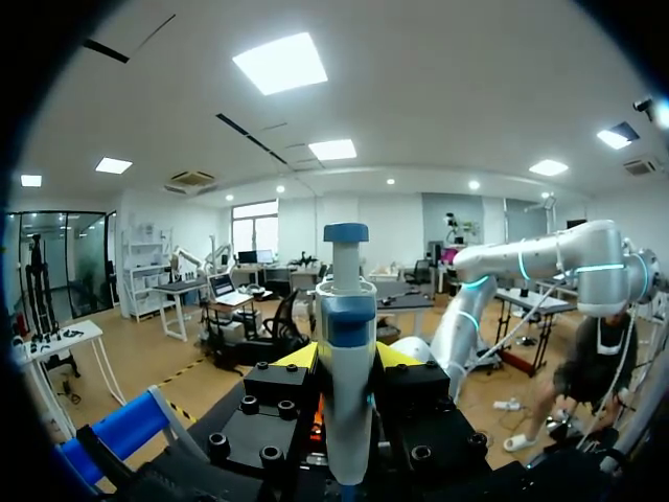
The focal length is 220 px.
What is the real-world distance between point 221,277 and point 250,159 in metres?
1.967

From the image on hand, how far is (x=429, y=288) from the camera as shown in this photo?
180.83 inches

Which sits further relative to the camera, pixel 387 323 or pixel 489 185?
pixel 489 185

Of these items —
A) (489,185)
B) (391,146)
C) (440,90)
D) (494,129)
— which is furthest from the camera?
(489,185)

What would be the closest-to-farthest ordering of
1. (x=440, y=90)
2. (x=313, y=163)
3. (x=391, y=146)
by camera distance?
(x=440, y=90), (x=391, y=146), (x=313, y=163)

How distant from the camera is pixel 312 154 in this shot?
10.011 ft

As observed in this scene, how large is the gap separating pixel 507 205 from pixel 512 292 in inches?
161.66

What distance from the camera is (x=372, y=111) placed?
6.302 feet

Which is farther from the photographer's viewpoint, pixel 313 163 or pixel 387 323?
pixel 313 163

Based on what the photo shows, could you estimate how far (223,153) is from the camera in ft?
8.303

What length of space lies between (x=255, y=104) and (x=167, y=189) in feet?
10.107

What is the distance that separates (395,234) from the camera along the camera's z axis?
16.726ft

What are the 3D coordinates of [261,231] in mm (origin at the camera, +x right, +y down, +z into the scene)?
(-2241, -813, 5588)

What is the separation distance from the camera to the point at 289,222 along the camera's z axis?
5468mm

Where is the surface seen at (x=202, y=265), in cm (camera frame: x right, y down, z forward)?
(-180.4, 3.7, 237.1)

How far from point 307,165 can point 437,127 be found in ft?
7.360

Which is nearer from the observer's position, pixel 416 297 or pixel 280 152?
pixel 416 297

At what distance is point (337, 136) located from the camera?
2.521 metres

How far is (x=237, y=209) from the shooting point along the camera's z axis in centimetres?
561.8

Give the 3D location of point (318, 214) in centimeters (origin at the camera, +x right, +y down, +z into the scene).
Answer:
(-68.0, -115.9, 534.4)

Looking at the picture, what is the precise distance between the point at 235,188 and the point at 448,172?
13.620 ft

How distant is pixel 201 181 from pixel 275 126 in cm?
237.6

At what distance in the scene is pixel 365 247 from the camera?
517.8 centimetres
